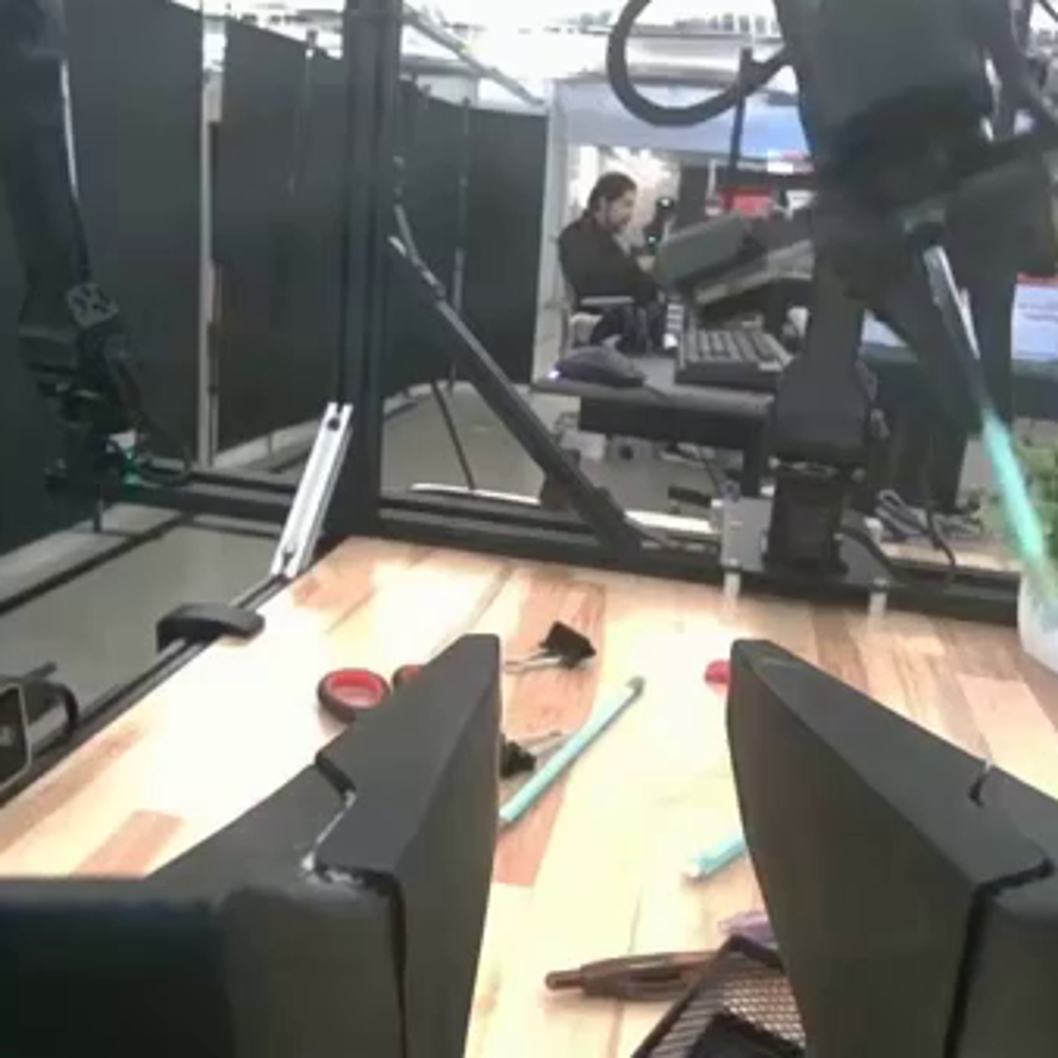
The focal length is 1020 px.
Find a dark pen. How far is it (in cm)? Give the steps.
Location: (625, 978)
Endpoints: (547, 985), (699, 972)
Span in the image = sqrt((699 - 547)^2 + (985 - 972)^2) = 153 px
Actual span: about 5.8 cm
Depth = focal length * actual span / span in the image = 1020 * 5.8 / 153 = 38.7 cm
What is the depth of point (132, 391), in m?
0.885
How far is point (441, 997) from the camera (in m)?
0.073
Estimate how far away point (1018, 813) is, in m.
0.068
